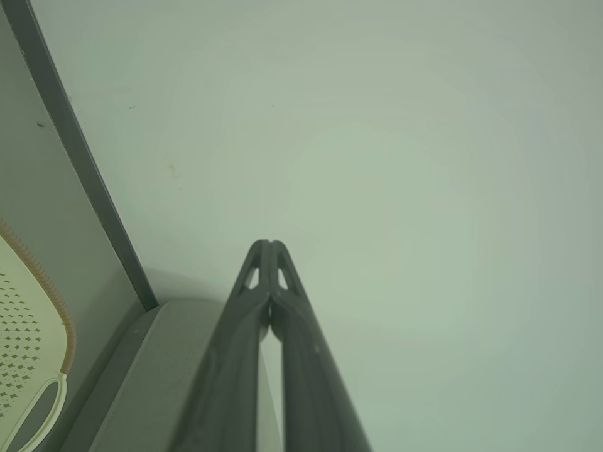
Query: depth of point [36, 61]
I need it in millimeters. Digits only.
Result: 468
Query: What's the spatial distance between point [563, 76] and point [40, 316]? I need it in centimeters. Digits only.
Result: 83.1
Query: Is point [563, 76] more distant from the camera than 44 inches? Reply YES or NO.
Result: NO
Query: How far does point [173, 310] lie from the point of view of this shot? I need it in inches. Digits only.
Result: 29.6
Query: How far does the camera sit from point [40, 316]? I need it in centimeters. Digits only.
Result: 35.6
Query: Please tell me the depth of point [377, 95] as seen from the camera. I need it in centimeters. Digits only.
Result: 52.0
